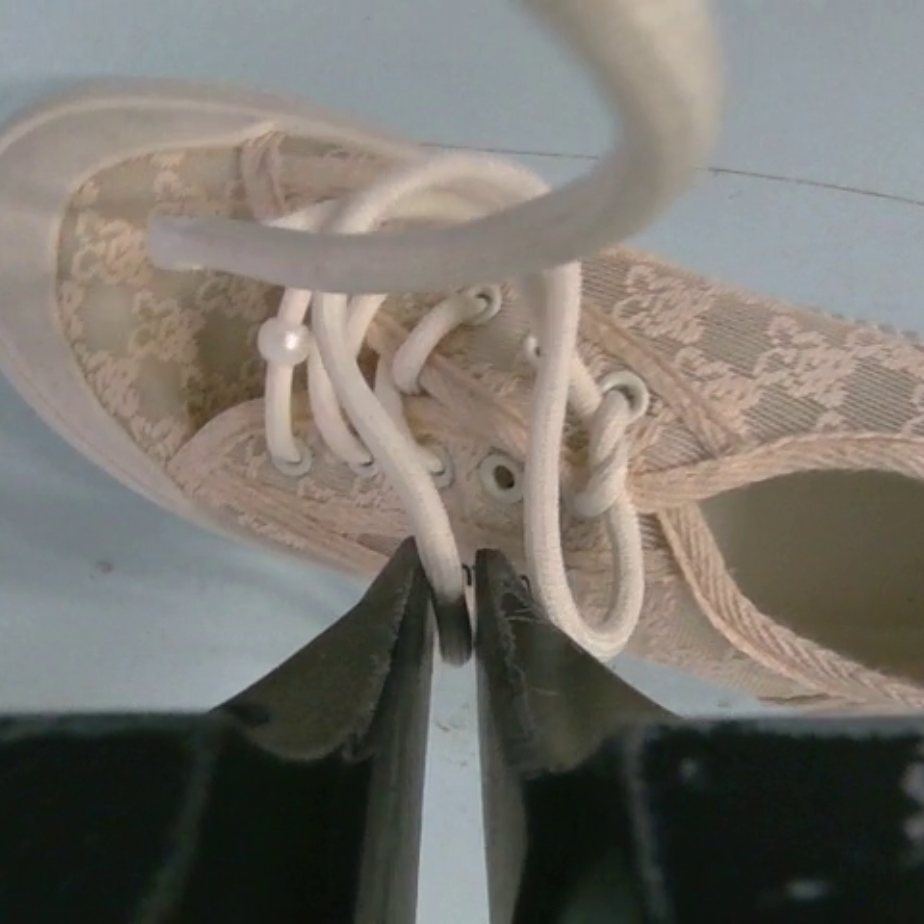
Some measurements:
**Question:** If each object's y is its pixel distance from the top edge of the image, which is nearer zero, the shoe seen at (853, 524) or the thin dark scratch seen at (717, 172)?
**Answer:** The thin dark scratch

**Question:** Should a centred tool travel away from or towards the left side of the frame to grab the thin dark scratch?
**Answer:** Away from

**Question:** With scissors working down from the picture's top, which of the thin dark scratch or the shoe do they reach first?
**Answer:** The thin dark scratch

